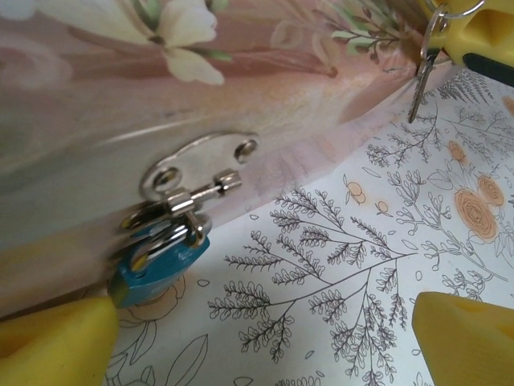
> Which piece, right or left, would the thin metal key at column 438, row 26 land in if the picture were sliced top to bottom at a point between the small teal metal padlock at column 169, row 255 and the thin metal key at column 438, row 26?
right
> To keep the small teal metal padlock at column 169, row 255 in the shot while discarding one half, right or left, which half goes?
right
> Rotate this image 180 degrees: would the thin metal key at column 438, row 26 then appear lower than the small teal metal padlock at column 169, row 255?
yes
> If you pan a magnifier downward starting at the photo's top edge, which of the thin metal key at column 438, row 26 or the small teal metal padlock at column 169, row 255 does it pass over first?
the thin metal key
